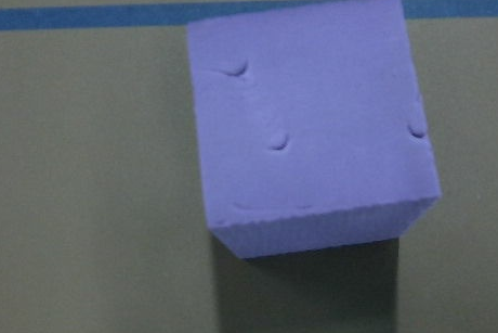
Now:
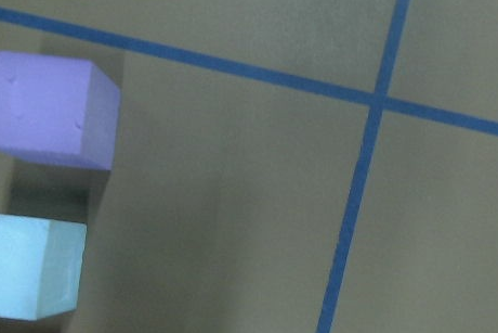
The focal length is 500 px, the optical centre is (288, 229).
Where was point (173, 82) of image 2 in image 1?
[460, 51]
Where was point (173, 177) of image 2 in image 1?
out of view
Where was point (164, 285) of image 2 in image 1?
out of view
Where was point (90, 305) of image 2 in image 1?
out of view
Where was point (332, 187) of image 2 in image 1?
out of view
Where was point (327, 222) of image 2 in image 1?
out of view
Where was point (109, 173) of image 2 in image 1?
[397, 241]
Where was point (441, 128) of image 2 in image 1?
out of view
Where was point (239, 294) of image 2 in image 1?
out of view
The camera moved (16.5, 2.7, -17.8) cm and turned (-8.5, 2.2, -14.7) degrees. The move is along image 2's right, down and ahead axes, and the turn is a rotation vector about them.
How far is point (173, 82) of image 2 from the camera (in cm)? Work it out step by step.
Same point in image 1: (460, 51)
Lens distortion: small
With the camera's turn undone = (460, 51) rotated by (8.5, -2.2, 14.7) degrees = (499, 17)
Shift in x = 499 - 173 = 326 px
Pixels from centre = 499 - 288 = 211 px
Depth = (focal length × move right - pixels from centre × move ahead) / shift = (500 × 16.5 - 211 × (-17.8)) / 326 = (8250 - (-3755.8)) / 326 = 12005.8 / 326 = 36.8 cm
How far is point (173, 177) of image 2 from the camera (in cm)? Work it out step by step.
Same point in image 1: out of view, so can't triangulate
Depth ≈ 36.7 cm
